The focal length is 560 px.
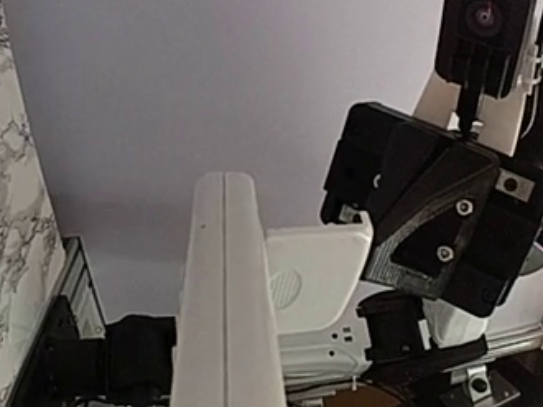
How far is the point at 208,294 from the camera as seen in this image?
9.7cm

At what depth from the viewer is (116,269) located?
0.728 metres

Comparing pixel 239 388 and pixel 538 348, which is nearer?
pixel 239 388

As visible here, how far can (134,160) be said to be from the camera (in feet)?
2.173

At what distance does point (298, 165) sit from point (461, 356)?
302 mm

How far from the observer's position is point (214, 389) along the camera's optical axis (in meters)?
0.076

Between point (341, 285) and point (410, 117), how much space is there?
0.097 meters

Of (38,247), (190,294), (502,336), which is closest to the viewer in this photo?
(190,294)

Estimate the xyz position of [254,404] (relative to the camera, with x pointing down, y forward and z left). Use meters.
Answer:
(0.028, 0.074, 0.002)

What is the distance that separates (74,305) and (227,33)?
37.8 cm

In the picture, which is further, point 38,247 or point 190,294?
point 38,247

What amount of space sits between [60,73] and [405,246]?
1.682 feet

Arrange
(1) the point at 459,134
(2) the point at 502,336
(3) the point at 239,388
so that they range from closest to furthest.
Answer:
(3) the point at 239,388
(1) the point at 459,134
(2) the point at 502,336

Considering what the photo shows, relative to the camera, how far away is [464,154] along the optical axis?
214mm

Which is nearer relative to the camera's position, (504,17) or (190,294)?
(190,294)

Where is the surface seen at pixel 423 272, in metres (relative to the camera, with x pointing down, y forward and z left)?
(0.029, 0.222, -0.062)

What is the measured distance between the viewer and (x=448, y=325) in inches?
20.36

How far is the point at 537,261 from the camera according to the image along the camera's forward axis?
13.38 inches

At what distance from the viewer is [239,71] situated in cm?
62.9

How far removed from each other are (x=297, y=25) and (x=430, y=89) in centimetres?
39.9

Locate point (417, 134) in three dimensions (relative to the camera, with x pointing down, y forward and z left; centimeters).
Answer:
(-2.7, 22.1, -6.0)

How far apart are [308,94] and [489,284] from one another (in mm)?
455

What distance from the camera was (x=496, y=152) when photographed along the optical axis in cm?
23.5
